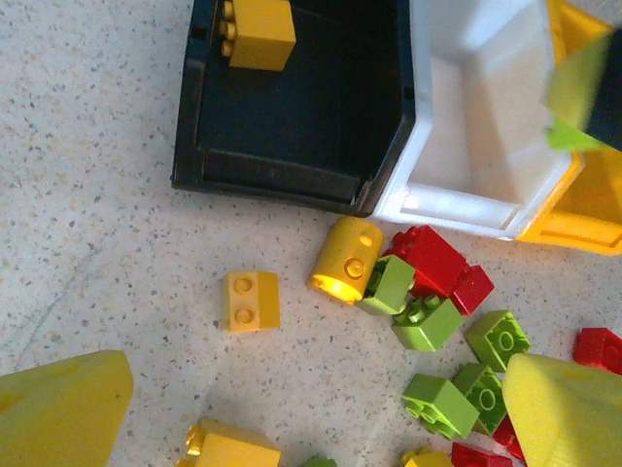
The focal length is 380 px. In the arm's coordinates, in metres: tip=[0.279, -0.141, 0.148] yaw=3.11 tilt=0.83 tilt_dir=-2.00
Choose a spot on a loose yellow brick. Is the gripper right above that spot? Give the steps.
Loose yellow brick: at (251, 301)
Going straight down, the gripper lands at: (222, 353)
Error right in the picture ≈ 0.008 m
Error up in the picture ≈ 0.028 m
Picture right, in the arm's axes = (cos(yaw), sin(yaw)) = (cos(3.11), sin(3.11)) = (-1.000, 0.032)
Picture up, in the arm's axes = (-sin(yaw), cos(yaw)) = (-0.032, -1.000)
Move = error right * picture right + error up * picture up = 0.008 * (-1.000, 0.032) + 0.028 * (-0.032, -1.000) = (-0.009, -0.028) m
New position = tip + move = (0.279, -0.141) + (-0.009, -0.028) = (0.270, -0.169) m
Distance to move = sqrt((-0.009)^2 + (-0.028)^2) = 0.029 m
Lined up (within 0.02 m)? 0.029 >= 0.02, so no
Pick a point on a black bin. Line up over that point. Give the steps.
Black bin: at (209, 146)
Going straight down, the gripper lands at: (222, 353)
Error right in the picture ≈ -0.021 m
Error up in the picture ≈ 0.103 m
Picture right, in the arm's axes = (cos(yaw), sin(yaw)) = (cos(3.11), sin(3.11)) = (-1.000, 0.032)
Picture up, in the arm's axes = (-sin(yaw), cos(yaw)) = (-0.032, -1.000)
Move = error right * picture right + error up * picture up = -0.021 * (-1.000, 0.032) + 0.103 * (-0.032, -1.000) = (0.018, -0.104) m
New position = tip + move = (0.279, -0.141) + (0.018, -0.104) = (0.297, -0.245) m
Distance to move = sqrt(0.018^2 + (-0.104)^2) = 0.106 m
Lined up to begin with (within 0.02 m)? 0.106 >= 0.02, so no
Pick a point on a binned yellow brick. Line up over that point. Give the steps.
Binned yellow brick: at (258, 32)
Going straight down, the gripper lands at: (222, 353)
Error right in the picture ≈ 0.001 m
Error up in the picture ≈ 0.191 m
Picture right, in the arm's axes = (cos(yaw), sin(yaw)) = (cos(3.11), sin(3.11)) = (-1.000, 0.032)
Picture up, in the arm's axes = (-sin(yaw), cos(yaw)) = (-0.032, -1.000)
Move = error right * picture right + error up * picture up = 0.001 * (-1.000, 0.032) + 0.191 * (-0.032, -1.000) = (-0.007, -0.191) m
New position = tip + move = (0.279, -0.141) + (-0.007, -0.191) = (0.272, -0.332) m
Distance to move = sqrt((-0.007)^2 + (-0.191)^2) = 0.191 m
Lined up to begin with (within 0.02 m)? 0.191 >= 0.02, so no
